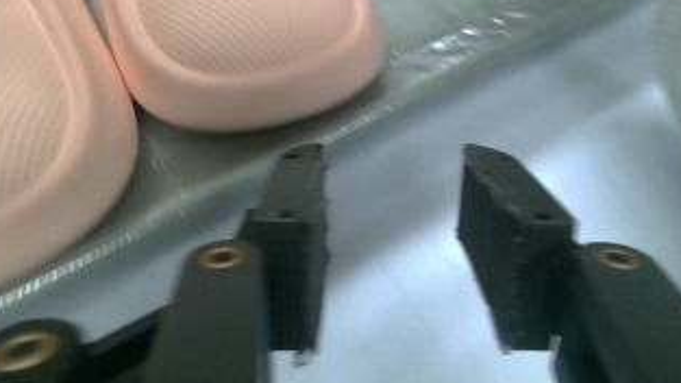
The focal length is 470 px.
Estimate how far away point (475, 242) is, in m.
0.10
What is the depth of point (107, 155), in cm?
12.3
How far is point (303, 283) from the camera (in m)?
0.08
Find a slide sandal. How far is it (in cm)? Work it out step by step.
Position in the image: (246, 42)
Edges: (107, 31), (381, 31)
Size in the image = 381 − 107 = 274 px
Actual size ≈ 8.6 cm
Distance from the camera = focal length × actual size ÷ size in the image = 470 × 8.6 ÷ 274 = 14.8 cm
